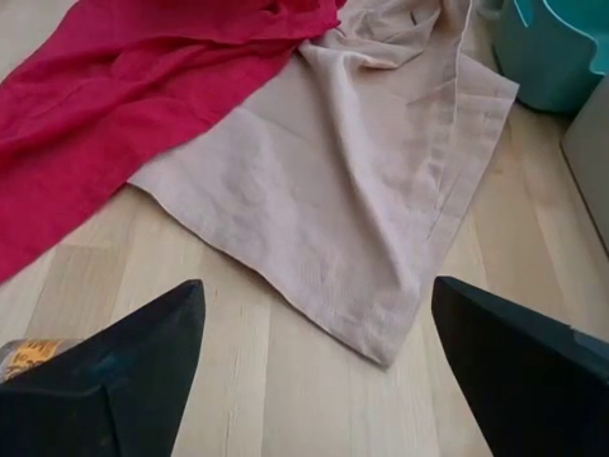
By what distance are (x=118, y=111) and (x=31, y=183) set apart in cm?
8.3

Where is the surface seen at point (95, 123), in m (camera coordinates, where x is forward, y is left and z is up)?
(0.306, 0.159, 0.080)

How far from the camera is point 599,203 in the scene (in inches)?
11.96

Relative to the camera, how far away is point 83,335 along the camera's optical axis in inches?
9.11

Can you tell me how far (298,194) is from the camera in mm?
295

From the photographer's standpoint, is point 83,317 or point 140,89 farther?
point 140,89

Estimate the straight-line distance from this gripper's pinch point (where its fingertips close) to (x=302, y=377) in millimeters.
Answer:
140

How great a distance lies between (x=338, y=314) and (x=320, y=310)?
0.011 metres

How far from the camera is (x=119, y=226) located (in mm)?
271

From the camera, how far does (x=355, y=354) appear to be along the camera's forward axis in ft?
0.797

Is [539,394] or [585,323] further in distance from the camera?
[585,323]

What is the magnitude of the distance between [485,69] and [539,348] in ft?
1.106

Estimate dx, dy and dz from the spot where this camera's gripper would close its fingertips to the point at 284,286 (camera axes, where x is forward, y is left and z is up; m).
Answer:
(0.149, 0.017, -0.017)

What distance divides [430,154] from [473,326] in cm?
25.3

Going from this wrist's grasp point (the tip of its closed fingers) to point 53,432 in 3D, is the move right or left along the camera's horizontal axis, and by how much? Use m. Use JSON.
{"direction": "left", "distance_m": 0.034}

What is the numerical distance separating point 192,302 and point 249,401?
0.151 m

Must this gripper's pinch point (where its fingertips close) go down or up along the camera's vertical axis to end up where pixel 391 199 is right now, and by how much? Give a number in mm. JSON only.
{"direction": "up", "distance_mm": 39}

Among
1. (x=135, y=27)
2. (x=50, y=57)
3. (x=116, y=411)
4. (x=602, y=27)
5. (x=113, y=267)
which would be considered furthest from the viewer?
(x=602, y=27)

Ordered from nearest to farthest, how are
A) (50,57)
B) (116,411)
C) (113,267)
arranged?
(116,411) → (113,267) → (50,57)

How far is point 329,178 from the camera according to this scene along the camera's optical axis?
30.6cm

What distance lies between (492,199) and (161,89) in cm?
27.2

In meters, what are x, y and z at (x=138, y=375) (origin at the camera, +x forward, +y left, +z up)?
(0.068, 0.028, -0.025)

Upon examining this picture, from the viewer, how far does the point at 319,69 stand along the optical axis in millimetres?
347

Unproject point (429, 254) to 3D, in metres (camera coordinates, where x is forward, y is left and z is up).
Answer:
(0.282, -0.083, -0.017)

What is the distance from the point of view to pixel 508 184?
0.323 metres

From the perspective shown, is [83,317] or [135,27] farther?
[135,27]

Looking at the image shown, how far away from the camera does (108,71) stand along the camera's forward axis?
1.078ft
